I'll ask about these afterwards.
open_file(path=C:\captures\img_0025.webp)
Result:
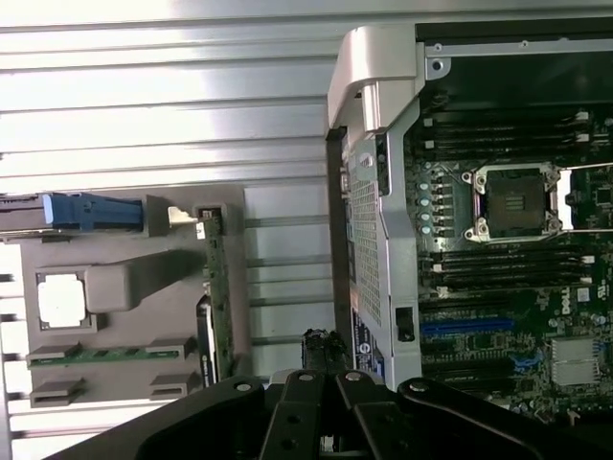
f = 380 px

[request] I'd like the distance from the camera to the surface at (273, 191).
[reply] 14.7 inches.
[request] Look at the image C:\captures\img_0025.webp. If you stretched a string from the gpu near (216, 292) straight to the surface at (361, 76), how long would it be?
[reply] 7.7 inches.
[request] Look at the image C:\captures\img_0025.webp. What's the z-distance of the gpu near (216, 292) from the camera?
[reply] 12.0 inches.
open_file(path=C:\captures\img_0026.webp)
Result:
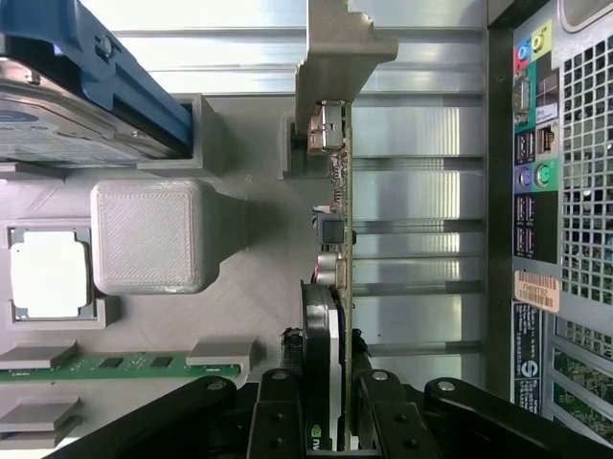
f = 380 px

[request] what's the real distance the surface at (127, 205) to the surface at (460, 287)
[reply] 8.3 inches.
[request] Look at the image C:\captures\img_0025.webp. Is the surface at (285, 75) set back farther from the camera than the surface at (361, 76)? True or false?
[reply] True.
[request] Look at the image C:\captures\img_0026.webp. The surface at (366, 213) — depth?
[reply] 9.4 inches.
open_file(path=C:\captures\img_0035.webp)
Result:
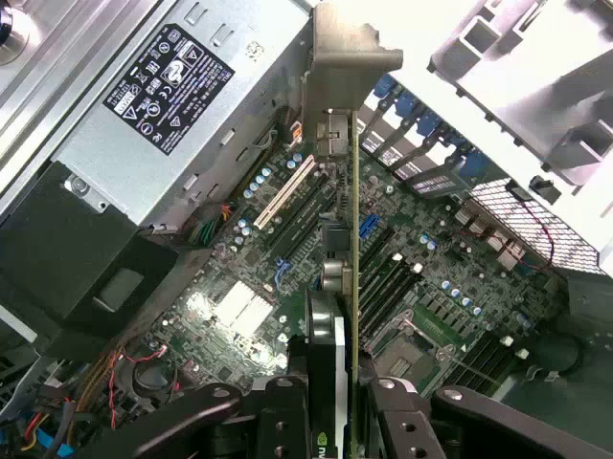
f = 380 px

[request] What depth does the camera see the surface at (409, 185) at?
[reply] 14.4 inches.
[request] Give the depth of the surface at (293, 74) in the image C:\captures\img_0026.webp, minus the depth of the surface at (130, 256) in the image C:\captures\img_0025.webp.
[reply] -5.3 inches.
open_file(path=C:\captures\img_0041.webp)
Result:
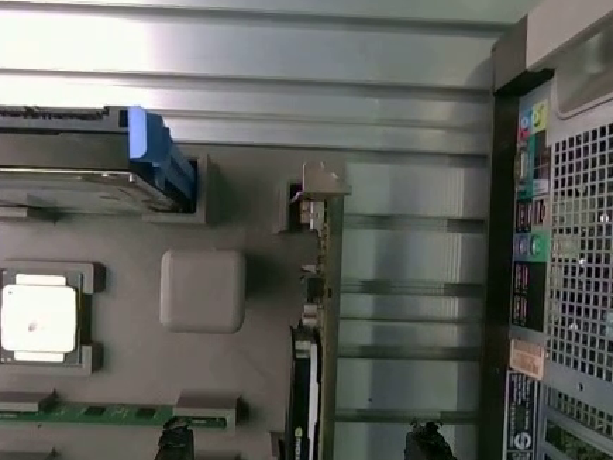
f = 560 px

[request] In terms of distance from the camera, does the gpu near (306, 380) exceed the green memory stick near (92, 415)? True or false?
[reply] False.
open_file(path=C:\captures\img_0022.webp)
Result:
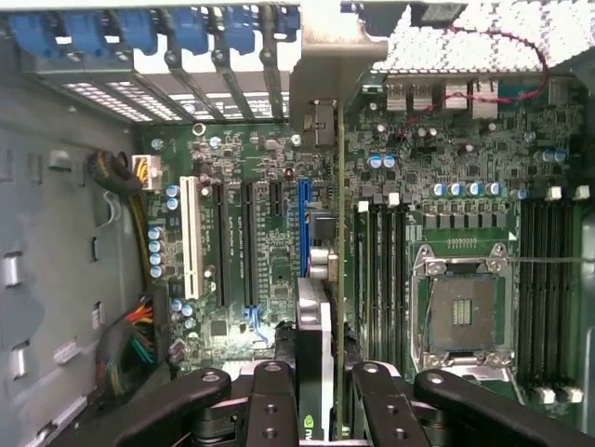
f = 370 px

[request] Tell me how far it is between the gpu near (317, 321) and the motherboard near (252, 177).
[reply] 6.4 inches.
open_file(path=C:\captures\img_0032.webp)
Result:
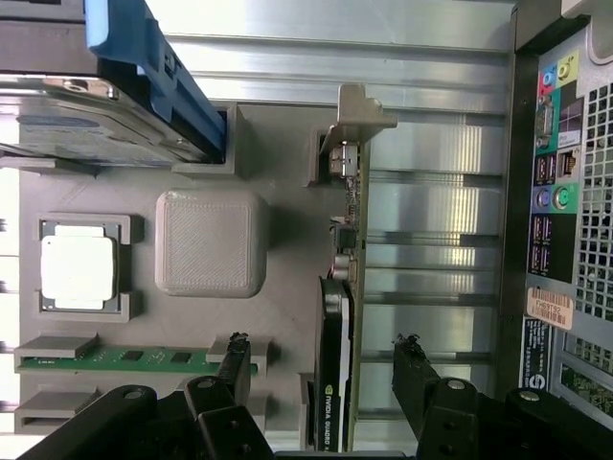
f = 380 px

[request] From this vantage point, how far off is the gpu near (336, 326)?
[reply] 6.5 inches.
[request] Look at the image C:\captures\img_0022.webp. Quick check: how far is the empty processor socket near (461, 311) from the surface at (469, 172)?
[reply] 4.1 inches.
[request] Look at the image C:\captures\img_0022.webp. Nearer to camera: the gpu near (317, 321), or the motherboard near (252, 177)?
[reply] The gpu.
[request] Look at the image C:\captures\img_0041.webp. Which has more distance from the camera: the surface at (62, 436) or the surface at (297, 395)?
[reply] The surface at (62, 436).
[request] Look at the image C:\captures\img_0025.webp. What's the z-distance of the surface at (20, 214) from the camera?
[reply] 8.5 inches.
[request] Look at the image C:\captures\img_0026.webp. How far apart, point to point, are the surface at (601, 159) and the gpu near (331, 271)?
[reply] 5.0 inches.
